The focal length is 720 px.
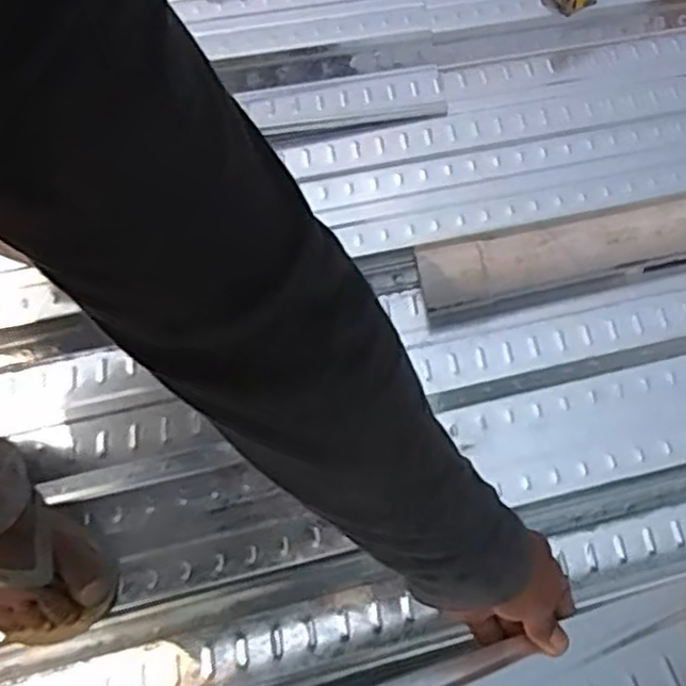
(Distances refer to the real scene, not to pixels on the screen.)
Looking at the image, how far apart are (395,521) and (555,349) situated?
53.5cm

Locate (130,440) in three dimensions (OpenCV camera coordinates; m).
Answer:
(-0.236, 0.103, 0.960)

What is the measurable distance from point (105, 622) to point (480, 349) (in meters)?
0.489

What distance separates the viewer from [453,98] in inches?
40.85

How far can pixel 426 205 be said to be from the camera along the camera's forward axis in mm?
932

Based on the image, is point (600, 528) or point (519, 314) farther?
point (519, 314)

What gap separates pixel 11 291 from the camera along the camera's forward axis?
3.183ft

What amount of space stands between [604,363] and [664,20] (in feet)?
1.918

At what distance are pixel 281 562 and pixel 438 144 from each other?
1.862ft

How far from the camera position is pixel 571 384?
33.21 inches

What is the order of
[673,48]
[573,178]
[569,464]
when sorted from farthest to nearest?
1. [673,48]
2. [573,178]
3. [569,464]

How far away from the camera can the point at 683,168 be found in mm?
896

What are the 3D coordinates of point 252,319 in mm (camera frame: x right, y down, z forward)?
(-33, -12, 304)

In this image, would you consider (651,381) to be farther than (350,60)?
No

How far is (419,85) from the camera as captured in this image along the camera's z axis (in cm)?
104.0

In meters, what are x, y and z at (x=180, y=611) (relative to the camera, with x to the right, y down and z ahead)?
(-0.155, 0.270, 0.874)

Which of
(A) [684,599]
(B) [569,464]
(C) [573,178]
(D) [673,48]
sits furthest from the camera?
(D) [673,48]

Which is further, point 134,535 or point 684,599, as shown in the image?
point 134,535

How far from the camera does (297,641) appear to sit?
2.825ft

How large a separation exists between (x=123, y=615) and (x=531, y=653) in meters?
0.473

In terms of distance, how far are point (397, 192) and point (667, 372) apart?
41.3cm

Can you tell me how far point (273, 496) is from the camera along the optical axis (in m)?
0.860

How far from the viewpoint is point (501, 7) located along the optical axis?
102.4 centimetres
